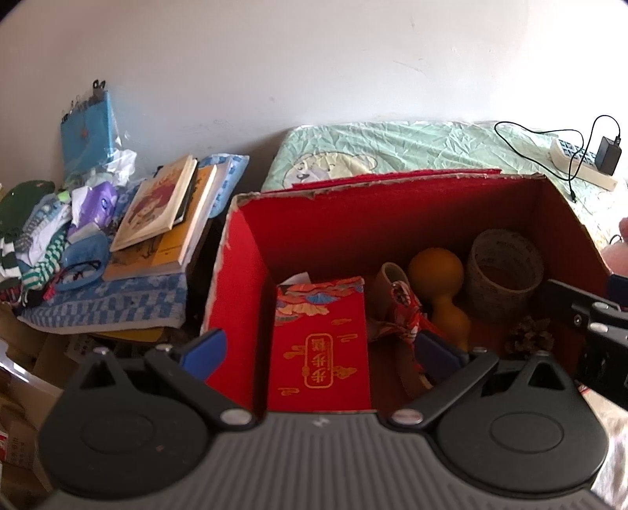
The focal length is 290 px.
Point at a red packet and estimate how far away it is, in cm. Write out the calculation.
Location: (319, 356)
Opposite edges: (271, 349), (366, 343)
Size in pixels = sqrt((366 - 271)^2 + (349 - 343)^2) = 95 px
Real size ≈ 7.7 cm
Distance = focal length * real size / size in pixels = 290 * 7.7 / 95 = 23.5 cm
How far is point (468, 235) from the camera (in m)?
0.269
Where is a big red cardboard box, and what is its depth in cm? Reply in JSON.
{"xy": [336, 231], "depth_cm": 26.3}
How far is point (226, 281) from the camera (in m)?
0.195
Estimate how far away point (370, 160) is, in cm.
46.3
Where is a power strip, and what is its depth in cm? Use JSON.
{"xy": [561, 151], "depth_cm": 38.7}
